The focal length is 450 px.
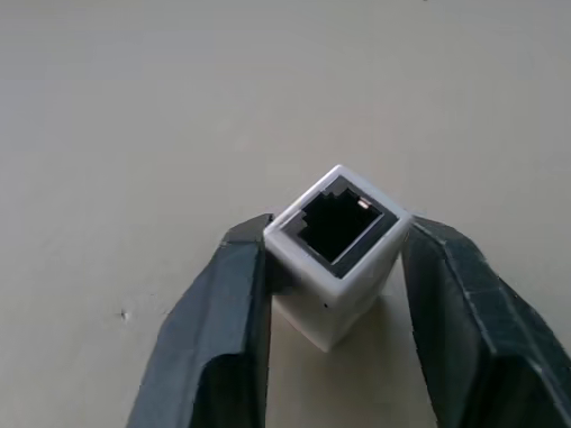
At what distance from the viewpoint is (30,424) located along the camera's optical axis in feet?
0.300

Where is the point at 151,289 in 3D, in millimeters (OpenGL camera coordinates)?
(-31, -18, -105)

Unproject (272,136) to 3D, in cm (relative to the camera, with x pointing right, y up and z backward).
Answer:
(-0.4, 2.3, -12.8)

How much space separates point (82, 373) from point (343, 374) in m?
0.056

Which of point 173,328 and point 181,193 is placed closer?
point 173,328

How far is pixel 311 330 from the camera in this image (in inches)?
3.65

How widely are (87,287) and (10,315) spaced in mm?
18

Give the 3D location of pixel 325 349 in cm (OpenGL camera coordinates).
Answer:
(0.9, -2.9, -9.5)

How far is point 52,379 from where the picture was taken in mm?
96

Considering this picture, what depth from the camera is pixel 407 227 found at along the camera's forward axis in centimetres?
8.5

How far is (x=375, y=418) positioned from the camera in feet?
0.283

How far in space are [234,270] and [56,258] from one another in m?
0.057

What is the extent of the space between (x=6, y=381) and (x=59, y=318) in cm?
1.6

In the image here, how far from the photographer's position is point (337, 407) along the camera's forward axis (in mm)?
89

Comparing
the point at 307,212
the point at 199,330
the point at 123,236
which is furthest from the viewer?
the point at 123,236

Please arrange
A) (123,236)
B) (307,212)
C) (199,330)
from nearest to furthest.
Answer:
1. (199,330)
2. (307,212)
3. (123,236)

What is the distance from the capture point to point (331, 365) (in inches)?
3.70

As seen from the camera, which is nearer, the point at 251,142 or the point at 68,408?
the point at 68,408

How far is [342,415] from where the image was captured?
0.088 m

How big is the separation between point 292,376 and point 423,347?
2.8cm

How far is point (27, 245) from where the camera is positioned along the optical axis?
4.48 inches

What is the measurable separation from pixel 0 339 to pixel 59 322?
1.3 cm
